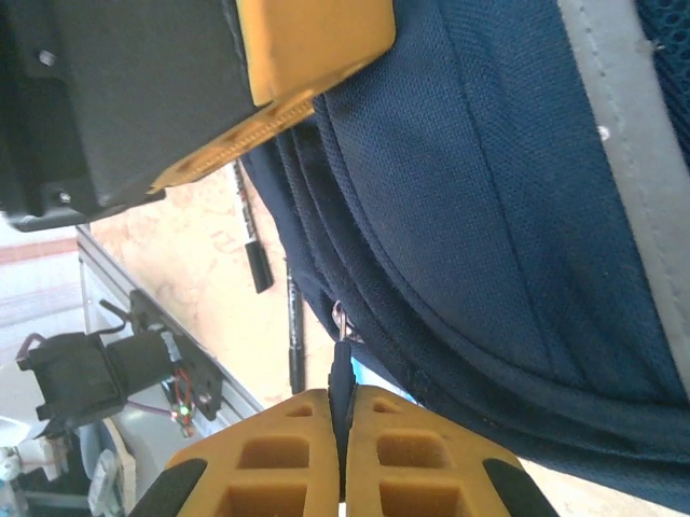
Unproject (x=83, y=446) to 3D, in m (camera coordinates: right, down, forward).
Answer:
(-0.498, 0.366, 0.809)

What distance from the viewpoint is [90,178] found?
84mm

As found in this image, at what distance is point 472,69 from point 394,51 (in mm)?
18

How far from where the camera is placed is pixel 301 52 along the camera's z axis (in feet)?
0.247

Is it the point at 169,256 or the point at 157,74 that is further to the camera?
the point at 169,256

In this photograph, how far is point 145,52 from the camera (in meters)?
0.074

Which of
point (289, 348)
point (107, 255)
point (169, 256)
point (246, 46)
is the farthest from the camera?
point (107, 255)

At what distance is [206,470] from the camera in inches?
2.40

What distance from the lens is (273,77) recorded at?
0.237 feet

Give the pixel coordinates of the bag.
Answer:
[485,194]

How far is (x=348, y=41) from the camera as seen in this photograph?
83mm

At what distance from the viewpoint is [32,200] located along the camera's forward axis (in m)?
0.083

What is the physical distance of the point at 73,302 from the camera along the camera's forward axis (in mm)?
720

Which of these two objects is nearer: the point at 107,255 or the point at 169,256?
the point at 169,256

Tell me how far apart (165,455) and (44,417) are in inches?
10.94

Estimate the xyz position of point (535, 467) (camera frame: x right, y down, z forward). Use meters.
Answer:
(0.101, 0.112, 0.222)

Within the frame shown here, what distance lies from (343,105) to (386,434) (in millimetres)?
72

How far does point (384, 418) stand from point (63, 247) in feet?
2.472
